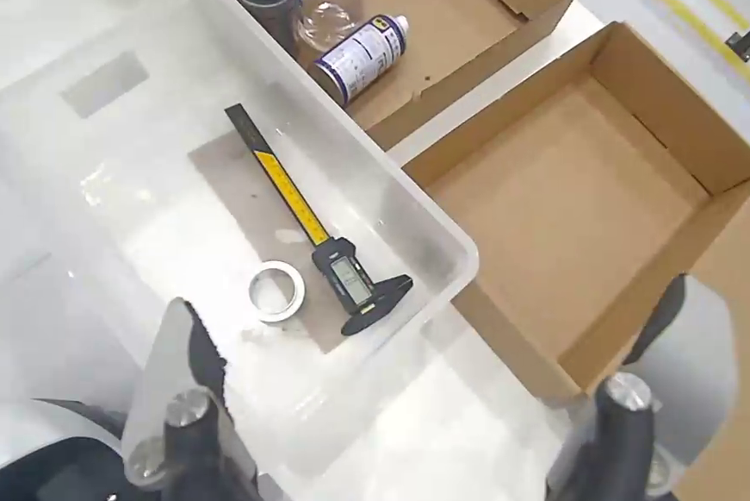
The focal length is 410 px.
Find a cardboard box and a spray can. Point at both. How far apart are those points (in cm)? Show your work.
Cardboard box: pixel (599, 182), depth: about 42.4 cm
Spray can: pixel (369, 52), depth: about 37.0 cm
Difference across the image: about 25.6 cm
Depth difference = 42.4 - 37.0 = 5.4 cm
Straight-line distance = sqrt(difference across the image^2 + depth difference^2) = sqrt(25.6^2 + 5.4^2) = 26.2 cm
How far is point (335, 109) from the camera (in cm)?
28.8
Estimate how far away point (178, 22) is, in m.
0.300
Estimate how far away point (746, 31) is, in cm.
184.5
